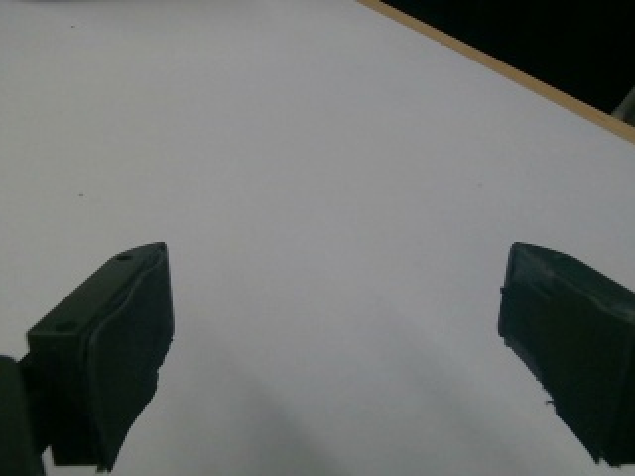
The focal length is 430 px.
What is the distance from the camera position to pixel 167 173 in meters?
0.207

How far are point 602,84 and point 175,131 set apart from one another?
161.0 centimetres

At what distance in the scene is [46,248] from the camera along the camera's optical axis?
0.162 metres

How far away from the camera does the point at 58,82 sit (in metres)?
0.244

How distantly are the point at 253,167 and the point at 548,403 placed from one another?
166 millimetres

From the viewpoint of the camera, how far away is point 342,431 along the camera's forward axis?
138 mm

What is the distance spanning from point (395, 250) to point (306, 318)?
60 mm

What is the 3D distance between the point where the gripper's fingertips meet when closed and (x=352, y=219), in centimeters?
10.1

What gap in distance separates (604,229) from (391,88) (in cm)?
17.1

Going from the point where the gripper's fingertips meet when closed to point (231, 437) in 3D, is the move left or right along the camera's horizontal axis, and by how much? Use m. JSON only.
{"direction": "left", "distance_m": 0.031}

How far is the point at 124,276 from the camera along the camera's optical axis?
0.254 ft

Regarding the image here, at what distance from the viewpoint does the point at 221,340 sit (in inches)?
5.97

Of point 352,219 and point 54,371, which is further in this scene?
point 352,219

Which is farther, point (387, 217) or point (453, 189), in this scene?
point (453, 189)

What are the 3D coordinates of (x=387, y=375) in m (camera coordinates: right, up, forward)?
(0.025, -0.049, 0.156)

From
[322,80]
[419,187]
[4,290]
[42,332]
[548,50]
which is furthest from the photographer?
[548,50]

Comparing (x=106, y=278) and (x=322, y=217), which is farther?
(x=322, y=217)

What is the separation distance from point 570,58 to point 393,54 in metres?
1.371

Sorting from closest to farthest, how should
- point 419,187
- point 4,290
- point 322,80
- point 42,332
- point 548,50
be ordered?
point 42,332, point 4,290, point 419,187, point 322,80, point 548,50

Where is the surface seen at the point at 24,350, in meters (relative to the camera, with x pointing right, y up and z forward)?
(-0.094, -0.036, 0.134)

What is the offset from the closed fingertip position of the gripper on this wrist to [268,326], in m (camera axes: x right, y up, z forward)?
(-0.023, -0.026, 0.047)

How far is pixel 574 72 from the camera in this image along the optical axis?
1448 mm

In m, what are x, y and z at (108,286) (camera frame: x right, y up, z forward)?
(-0.037, -0.008, 0.074)

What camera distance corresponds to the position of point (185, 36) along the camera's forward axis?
12.58 inches

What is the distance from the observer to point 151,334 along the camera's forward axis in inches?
3.26

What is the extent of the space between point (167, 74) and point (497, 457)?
0.889 ft

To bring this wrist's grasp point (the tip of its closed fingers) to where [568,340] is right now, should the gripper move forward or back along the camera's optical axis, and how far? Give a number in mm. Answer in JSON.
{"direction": "back", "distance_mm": 35}
